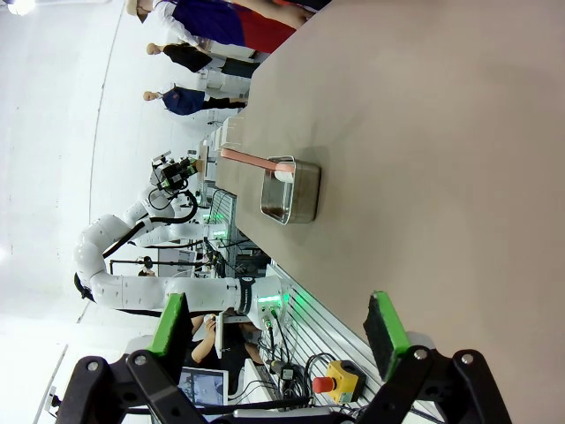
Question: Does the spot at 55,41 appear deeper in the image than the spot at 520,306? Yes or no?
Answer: yes

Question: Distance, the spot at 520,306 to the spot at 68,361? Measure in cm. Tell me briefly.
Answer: ~435 centimeters

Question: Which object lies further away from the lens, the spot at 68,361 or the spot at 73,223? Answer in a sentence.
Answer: The spot at 73,223 is deeper.

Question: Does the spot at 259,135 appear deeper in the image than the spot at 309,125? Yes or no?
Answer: yes

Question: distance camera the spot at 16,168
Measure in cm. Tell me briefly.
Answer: Roughly 319 centimeters from the viewpoint.

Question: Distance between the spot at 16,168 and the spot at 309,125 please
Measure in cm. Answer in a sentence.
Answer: That's roughly 447 centimeters.

